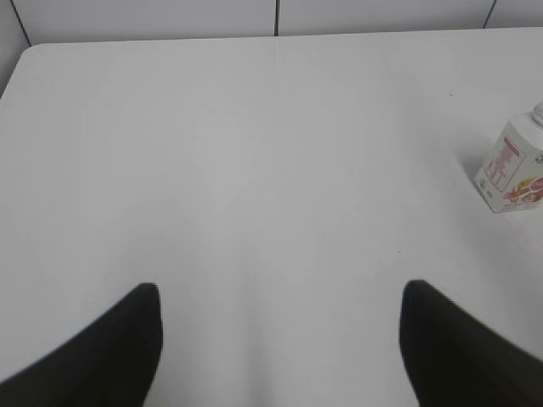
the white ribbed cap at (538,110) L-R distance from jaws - 25.1 cm to the right
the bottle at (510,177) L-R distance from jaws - 23.6 cm to the right
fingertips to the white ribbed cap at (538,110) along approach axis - 30.7 cm
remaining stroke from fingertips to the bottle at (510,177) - 30.3 cm
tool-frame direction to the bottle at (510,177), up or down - down
